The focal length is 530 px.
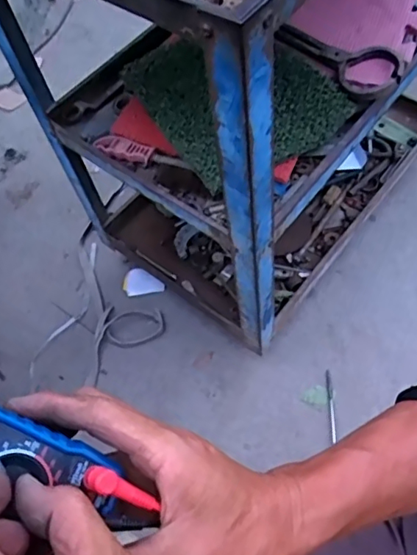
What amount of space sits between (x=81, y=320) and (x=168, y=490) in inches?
31.38

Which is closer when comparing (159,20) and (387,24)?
(159,20)

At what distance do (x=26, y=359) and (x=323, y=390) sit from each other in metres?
0.548

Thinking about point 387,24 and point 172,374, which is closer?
point 387,24

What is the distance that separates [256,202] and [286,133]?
174mm

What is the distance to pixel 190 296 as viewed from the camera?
944mm

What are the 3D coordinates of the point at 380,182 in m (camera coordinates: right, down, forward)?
(0.326, -0.181, 0.996)

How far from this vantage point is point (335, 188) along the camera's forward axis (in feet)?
3.248

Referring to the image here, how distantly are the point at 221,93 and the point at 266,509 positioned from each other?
1.008 feet

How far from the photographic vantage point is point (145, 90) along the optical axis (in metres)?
0.730

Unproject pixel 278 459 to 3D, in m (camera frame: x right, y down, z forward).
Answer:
(0.113, 0.295, 0.871)

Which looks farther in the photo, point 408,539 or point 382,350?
point 382,350

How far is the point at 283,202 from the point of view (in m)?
0.656

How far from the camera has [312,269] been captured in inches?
37.14

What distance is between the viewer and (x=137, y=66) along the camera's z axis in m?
0.776

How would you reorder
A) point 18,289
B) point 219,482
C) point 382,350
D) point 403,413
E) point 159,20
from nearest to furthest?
1. point 219,482
2. point 403,413
3. point 159,20
4. point 382,350
5. point 18,289

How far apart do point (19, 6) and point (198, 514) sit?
1474 mm

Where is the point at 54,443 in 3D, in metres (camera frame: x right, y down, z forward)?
(-0.076, 0.082, 0.265)

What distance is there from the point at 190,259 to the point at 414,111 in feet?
1.760

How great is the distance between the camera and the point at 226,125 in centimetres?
45.7

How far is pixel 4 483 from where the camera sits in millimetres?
238

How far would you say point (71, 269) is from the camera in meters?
1.091

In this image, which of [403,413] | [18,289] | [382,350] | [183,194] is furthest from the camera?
[18,289]
